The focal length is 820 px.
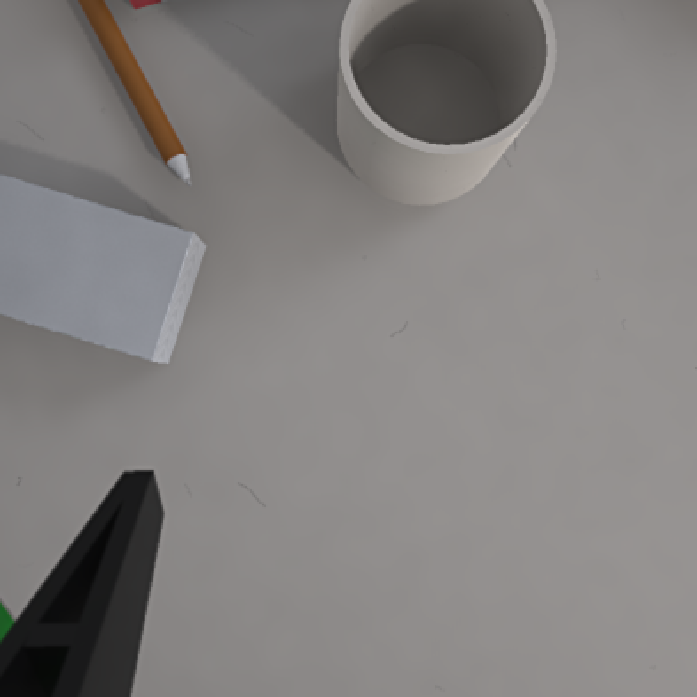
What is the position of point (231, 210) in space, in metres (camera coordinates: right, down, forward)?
(-0.048, -0.057, 0.334)

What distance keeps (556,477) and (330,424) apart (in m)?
0.093

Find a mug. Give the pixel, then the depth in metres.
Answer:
[442, 66], 0.335 metres

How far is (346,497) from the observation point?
33.1 centimetres

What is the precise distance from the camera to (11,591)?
0.326 metres

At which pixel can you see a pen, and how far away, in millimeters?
(103,25), 326 millimeters

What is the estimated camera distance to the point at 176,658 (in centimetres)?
32.7

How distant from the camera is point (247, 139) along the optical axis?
33.6 cm

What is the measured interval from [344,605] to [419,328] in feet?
0.373

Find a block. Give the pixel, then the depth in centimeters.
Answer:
(9,245), 30.0 centimeters

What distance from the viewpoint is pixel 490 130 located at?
0.334m

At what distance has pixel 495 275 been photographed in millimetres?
336

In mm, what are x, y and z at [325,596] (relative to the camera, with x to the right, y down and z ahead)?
(-9, 98, 330)

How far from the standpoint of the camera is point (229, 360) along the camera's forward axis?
0.332 metres

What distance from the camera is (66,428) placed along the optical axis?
329mm
